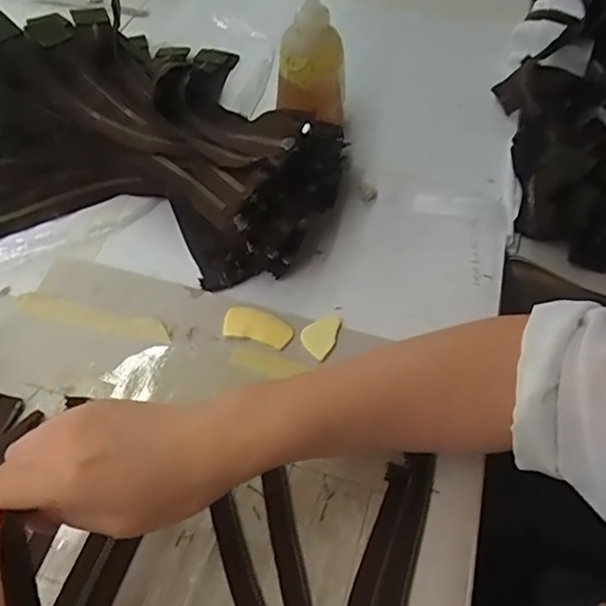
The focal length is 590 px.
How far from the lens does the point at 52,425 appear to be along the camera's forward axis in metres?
0.31

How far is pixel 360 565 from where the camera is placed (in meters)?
0.37

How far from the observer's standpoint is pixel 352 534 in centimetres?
37.8

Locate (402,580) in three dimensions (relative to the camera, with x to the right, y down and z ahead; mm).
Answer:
(61, 171, 365)

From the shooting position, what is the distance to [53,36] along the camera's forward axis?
532 mm

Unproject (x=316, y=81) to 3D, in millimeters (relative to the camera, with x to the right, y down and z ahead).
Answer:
(12, -194, 520)

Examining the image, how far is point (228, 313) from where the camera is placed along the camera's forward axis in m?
0.46

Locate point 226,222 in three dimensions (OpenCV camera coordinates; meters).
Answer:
(-0.057, -0.060, 0.442)

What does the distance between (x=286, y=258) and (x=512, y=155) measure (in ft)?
0.79

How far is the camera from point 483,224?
0.51 metres

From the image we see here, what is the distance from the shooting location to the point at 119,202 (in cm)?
52.8

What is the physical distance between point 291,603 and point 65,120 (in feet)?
1.41

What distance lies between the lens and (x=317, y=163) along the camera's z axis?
469 millimetres

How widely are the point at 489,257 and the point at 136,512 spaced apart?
1.118 ft

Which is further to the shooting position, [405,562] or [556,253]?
[556,253]

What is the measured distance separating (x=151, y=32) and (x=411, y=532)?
23.69 inches

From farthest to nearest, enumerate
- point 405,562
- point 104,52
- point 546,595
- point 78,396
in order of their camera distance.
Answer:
point 104,52 > point 546,595 > point 78,396 > point 405,562

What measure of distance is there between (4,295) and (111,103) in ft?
0.63

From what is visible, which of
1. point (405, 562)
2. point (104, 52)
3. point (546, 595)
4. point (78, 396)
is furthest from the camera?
point (104, 52)

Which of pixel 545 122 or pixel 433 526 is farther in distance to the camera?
pixel 545 122

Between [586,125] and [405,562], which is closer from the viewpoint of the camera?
[405,562]

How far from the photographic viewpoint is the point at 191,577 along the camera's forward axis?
36.7 cm

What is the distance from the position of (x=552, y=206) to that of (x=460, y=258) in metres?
0.10
